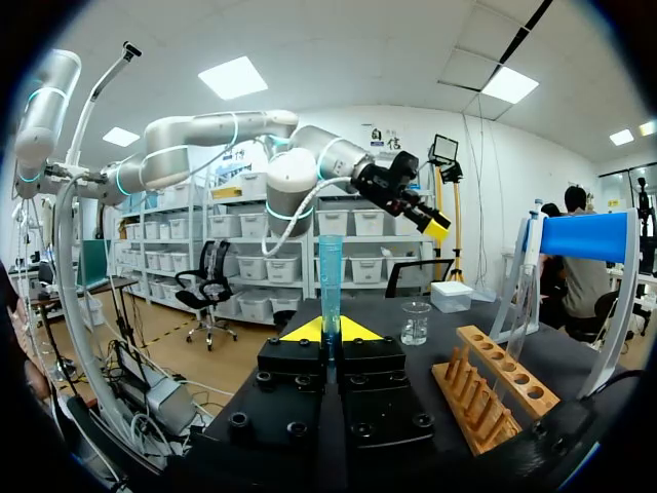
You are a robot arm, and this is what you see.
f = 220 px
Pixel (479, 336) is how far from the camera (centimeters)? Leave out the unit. 24.8
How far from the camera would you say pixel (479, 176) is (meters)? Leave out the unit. 2.226
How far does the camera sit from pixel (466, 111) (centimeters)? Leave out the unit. 213.5
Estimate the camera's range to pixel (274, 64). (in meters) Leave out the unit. 1.539
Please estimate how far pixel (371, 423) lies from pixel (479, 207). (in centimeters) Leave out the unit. 288.4
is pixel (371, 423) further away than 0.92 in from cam yep
